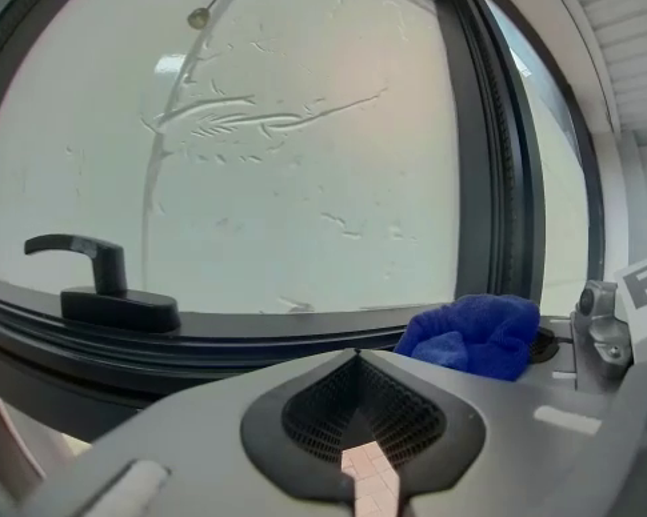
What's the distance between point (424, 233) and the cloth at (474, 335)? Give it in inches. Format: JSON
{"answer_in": 7.0}
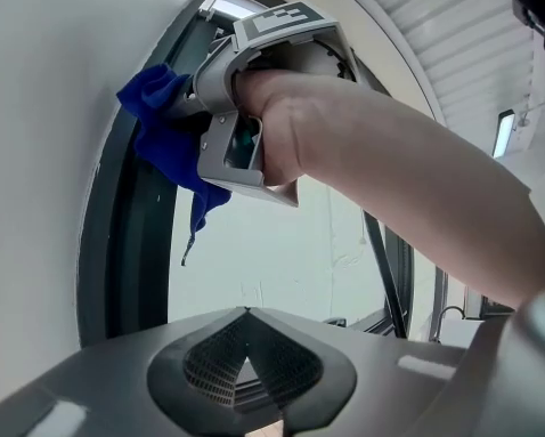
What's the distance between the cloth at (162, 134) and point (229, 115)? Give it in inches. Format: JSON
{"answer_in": 3.3}
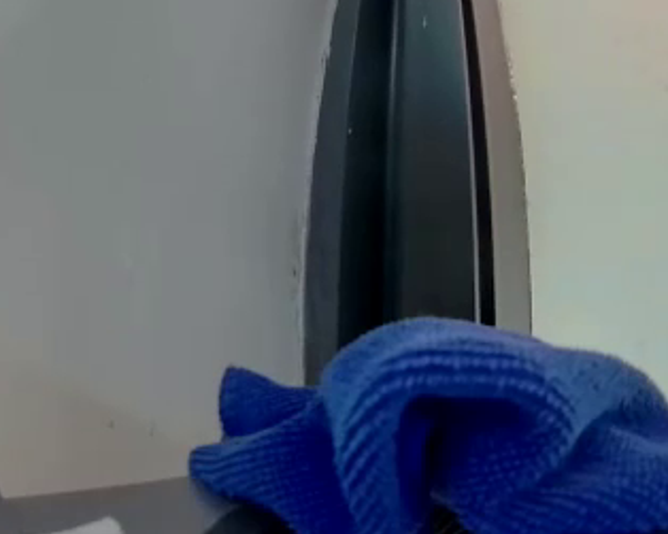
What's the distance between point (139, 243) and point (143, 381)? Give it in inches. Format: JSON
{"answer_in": 2.4}
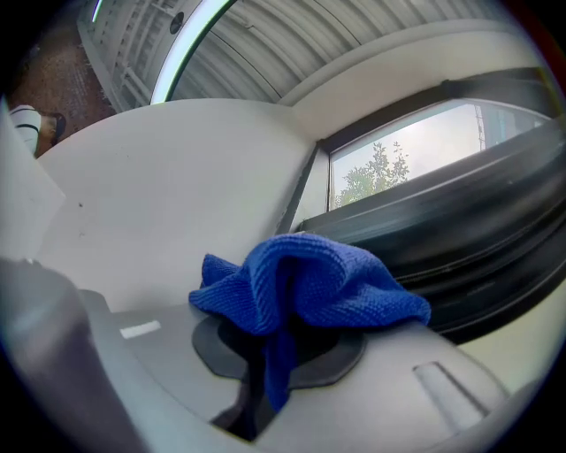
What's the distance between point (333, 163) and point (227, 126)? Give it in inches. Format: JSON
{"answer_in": 26.4}
